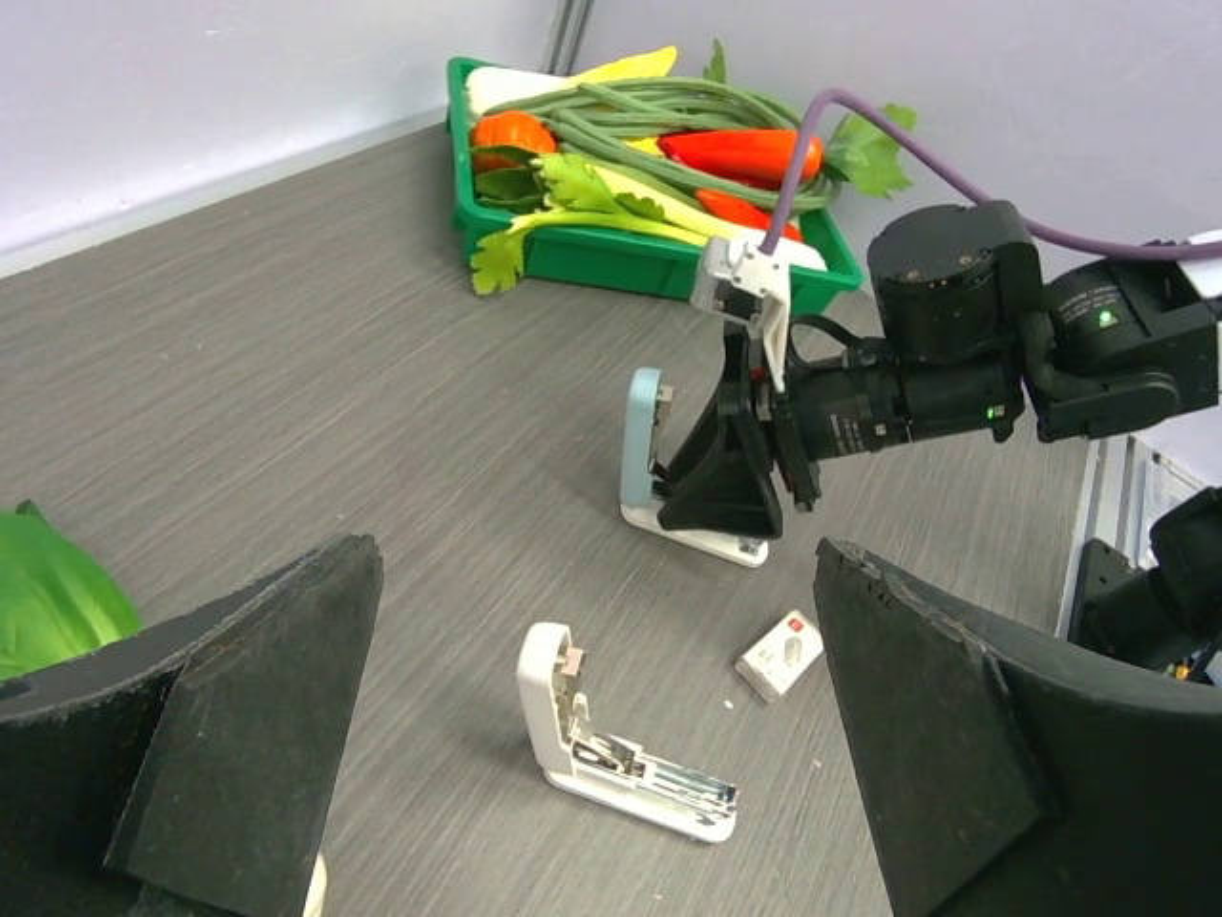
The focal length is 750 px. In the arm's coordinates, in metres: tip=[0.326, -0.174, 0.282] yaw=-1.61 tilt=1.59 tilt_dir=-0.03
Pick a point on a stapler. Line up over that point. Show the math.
Stapler: pixel (604, 768)
Spot straight below the gripper: (437, 868)
Offset right in the picture ≈ 0.072 m
Offset up in the picture ≈ 0.043 m
Picture right, in the arm's axes = (cos(yaw), sin(yaw)) = (cos(-1.61), sin(-1.61)) = (-0.039, -0.999)
Picture up, in the arm's axes = (-sin(yaw), cos(yaw)) = (0.999, -0.039)
Move = offset right × picture right + offset up × picture up = 0.072 × (-0.039, -0.999) + 0.043 × (0.999, -0.039) = (0.040, -0.074) m
Goal = tip + move = (0.326, -0.174) + (0.040, -0.074) = (0.366, -0.248) m
Length of the move = √(0.040² + (-0.074)²) = 0.084 m
Lined up already (within 0.02 m)? 0.084 ≥ 0.02, so no
